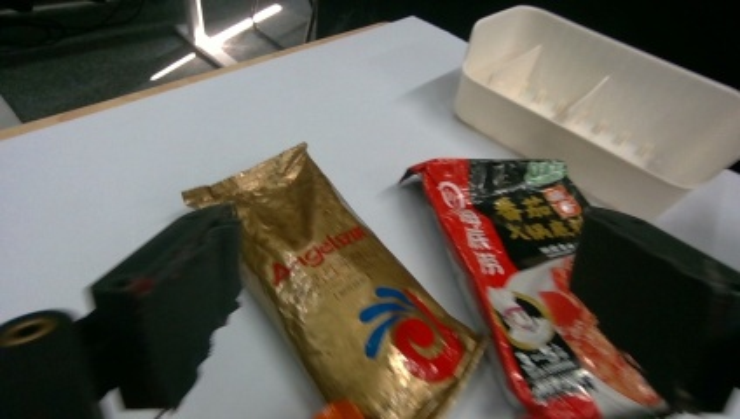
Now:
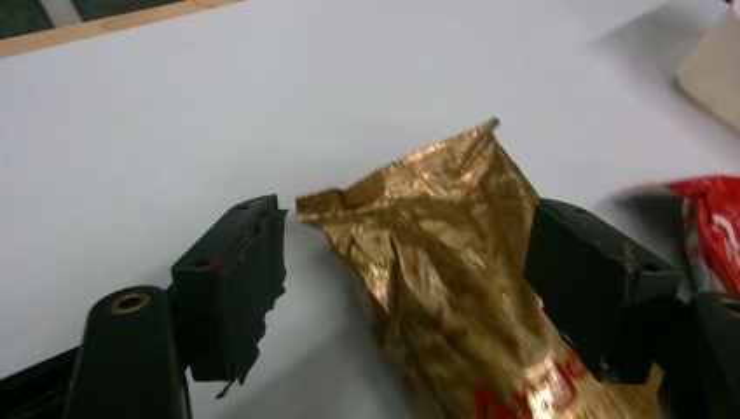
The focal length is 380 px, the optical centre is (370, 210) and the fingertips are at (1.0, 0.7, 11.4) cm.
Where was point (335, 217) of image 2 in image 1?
[207, 201]
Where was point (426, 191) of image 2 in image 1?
[264, 185]
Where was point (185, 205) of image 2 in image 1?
[121, 216]
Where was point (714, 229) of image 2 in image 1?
[439, 189]
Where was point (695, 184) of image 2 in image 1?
[421, 164]
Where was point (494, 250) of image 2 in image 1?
[297, 208]
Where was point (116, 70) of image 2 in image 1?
[69, 143]
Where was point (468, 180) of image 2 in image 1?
[290, 177]
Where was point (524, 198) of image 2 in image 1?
[316, 181]
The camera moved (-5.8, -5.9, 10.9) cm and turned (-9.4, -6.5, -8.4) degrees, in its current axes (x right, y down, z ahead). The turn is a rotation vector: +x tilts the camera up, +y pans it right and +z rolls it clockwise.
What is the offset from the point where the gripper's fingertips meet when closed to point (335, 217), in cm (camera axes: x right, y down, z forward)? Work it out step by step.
In image 1: (207, 201)
Lens distortion: small
With the camera's turn undone = (207, 201) rotated by (9.4, 6.5, 8.4) degrees = (260, 119)
Disparity in y = 119 - 217 = -98 px
Pixels from centre = 119 - 210 = -91 px
Depth = (focal length * move down - pixels from centre * move ahead) / disparity = (380 * (-5.9) - (-91) * 10.9) / (-98) = (-2242 - (-991.9)) / (-98) = -1250.1 / (-98) = 12.8 cm
Right of the camera = (x - centre x) * depth / focal length = (335 - 370) * 12.8 / 380 = -1.2 cm
Down from the camera = (y - centre y) * depth / focal length = (217 - 210) * 12.8 / 380 = 0.2 cm
From the fingertips = (right, down, depth) - fingertips = (-1.2, 0.2, 12.8) - (1.0, 0.7, 11.4) = (-2.2, -0.5, 1.4) cm
Would closing now pinch that exact spot? no
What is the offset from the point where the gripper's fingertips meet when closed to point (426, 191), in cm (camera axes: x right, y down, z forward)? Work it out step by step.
In image 1: (264, 185)
Lens distortion: small
With the camera's turn undone = (264, 185) rotated by (9.4, 6.5, 8.4) degrees = (316, 110)
Disparity in x = 316 - 426 = -110 px
Pixels from centre = 316 - 370 = -54 px
Depth = (focal length * move right - pixels from centre * move ahead) / disparity = (380 * (-5.8) - (-54) * 10.9) / (-110) = (-2204 - (-588.6)) / (-110) = -1615.4 / (-110) = 14.7 cm
Right of the camera = (x - centre x) * depth / focal length = (426 - 370) * 14.7 / 380 = 2.2 cm
Down from the camera = (y - centre y) * depth / focal length = (191 - 210) * 14.7 / 380 = -0.7 cm
From the fingertips = (right, down, depth) - fingertips = (2.2, -0.7, 14.7) - (1.0, 0.7, 11.4) = (1.2, -1.4, 3.3) cm
Would closing now pinch that exact spot? no
